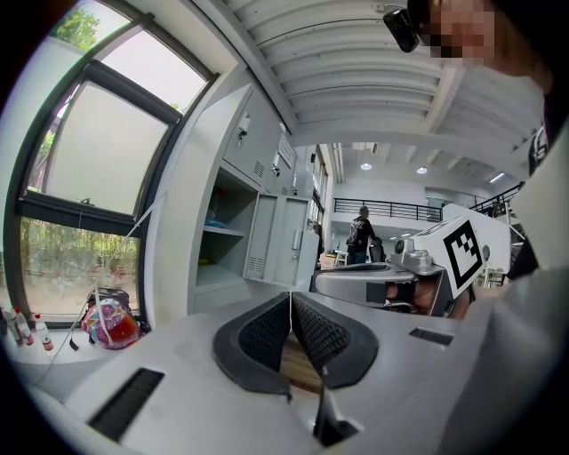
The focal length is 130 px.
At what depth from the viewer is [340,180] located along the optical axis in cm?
575.4

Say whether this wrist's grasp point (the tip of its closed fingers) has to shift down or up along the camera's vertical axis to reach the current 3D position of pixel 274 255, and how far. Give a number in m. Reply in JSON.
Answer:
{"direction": "down", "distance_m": 0.074}

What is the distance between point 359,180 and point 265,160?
20.377 feet

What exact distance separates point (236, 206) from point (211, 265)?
0.355 m

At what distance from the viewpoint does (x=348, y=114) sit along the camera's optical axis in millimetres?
1381

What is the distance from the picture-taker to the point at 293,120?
1600 millimetres

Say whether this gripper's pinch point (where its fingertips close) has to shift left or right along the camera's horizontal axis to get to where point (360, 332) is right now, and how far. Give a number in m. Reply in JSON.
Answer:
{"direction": "right", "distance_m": 0.028}

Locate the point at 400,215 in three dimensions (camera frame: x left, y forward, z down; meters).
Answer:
(-4.994, 4.837, -0.521)

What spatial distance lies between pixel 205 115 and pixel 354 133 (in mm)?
1717

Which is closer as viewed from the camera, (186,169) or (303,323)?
(303,323)

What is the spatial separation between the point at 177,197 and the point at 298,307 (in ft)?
2.044

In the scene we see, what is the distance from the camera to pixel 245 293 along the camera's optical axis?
60.7cm

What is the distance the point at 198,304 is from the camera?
378 millimetres

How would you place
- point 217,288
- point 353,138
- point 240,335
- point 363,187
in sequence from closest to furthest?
point 240,335 → point 217,288 → point 353,138 → point 363,187

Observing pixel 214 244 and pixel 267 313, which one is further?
pixel 214 244

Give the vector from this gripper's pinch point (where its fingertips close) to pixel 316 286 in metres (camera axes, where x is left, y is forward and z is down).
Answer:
(-0.026, 0.031, 0.013)

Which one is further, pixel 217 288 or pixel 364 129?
pixel 364 129

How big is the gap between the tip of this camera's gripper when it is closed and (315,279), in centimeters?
4.4

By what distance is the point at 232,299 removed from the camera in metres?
0.524

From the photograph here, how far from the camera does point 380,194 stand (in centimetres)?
510.8

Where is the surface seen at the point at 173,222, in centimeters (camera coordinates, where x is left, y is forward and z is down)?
(44.7, 44.3, -1.9)

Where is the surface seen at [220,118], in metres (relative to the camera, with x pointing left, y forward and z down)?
(0.283, 0.448, -0.467)

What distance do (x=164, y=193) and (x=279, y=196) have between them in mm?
618

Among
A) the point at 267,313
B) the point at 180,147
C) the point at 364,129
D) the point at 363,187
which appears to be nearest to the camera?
the point at 267,313

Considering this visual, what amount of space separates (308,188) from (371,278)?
131.2 centimetres

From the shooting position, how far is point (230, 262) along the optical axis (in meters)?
0.667

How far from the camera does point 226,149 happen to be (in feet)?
1.400
